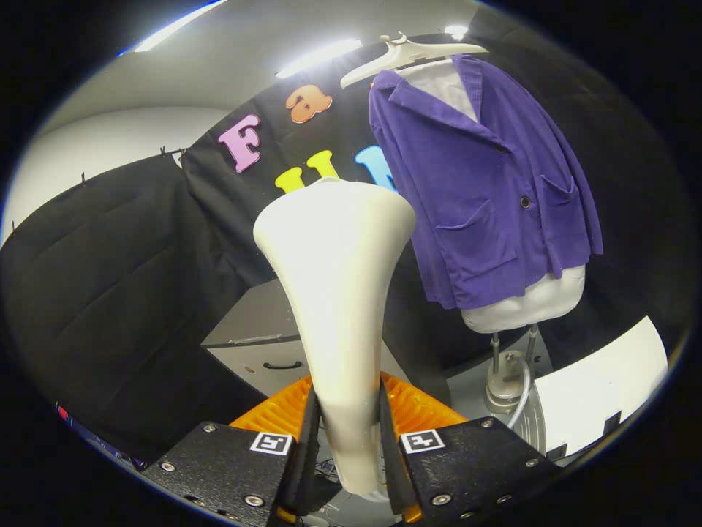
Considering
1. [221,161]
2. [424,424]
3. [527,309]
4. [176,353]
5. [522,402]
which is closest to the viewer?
[424,424]

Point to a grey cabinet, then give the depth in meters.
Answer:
(257,344), 0.428 meters

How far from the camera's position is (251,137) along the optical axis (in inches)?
38.09

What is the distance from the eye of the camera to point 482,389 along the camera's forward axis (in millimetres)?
895

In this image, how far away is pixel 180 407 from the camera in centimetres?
68.3

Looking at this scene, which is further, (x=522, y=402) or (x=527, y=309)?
(x=522, y=402)

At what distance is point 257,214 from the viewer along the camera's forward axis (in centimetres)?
110.4

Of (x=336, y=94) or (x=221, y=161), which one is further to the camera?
(x=221, y=161)

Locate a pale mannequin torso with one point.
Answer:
(528, 304)

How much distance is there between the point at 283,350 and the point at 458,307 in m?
0.391

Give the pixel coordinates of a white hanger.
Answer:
(407, 55)

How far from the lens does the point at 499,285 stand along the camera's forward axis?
436 mm

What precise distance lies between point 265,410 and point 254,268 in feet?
3.988

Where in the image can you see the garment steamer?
(338, 293)

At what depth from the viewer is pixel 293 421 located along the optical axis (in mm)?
79

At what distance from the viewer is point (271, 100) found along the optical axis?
0.886m

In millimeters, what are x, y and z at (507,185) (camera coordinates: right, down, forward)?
(291, -169, 356)

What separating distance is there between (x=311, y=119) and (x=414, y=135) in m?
0.779

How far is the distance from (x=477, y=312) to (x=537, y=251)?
0.210 metres

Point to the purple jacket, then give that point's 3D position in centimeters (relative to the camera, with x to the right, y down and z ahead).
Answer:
[491, 190], at (26.4, -15.9, 37.6)

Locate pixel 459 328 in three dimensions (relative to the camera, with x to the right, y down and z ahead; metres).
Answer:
(0.529, 0.353, 1.039)

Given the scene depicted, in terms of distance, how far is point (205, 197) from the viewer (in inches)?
42.41

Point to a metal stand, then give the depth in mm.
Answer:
(504, 380), 745 mm
